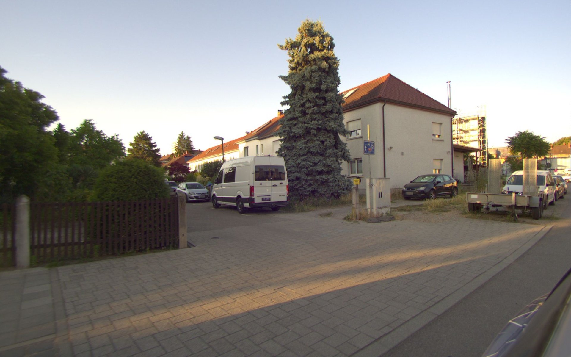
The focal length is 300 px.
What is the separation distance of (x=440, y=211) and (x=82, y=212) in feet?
40.2

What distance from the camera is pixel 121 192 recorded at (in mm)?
5899

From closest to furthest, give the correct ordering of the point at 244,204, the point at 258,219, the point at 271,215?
the point at 258,219 → the point at 271,215 → the point at 244,204

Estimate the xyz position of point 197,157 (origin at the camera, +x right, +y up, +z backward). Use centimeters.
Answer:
(-1882, 384, -6593)

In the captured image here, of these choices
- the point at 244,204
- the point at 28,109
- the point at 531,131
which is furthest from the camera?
the point at 531,131

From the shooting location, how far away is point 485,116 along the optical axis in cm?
5583

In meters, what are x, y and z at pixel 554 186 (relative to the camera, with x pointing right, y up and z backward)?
(13.34, -0.51, -14.43)

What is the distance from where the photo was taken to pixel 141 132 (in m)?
69.1

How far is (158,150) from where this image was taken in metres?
69.0

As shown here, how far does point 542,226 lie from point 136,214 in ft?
35.6

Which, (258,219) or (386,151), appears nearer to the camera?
(258,219)

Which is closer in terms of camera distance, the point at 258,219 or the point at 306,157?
the point at 258,219

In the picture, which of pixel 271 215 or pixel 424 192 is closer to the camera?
pixel 271 215

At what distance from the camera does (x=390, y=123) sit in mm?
18964

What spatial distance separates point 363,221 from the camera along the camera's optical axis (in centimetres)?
1004

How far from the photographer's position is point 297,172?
15823 millimetres

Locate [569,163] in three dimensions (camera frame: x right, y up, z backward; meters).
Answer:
(68.61, 2.66, -70.45)

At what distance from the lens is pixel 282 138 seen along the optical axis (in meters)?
17.7

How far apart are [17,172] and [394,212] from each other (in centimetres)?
1248

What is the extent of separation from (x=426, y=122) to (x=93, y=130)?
23.2m

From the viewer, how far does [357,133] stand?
67.2 feet

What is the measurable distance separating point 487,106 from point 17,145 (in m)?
67.2

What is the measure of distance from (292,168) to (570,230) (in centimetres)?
1106
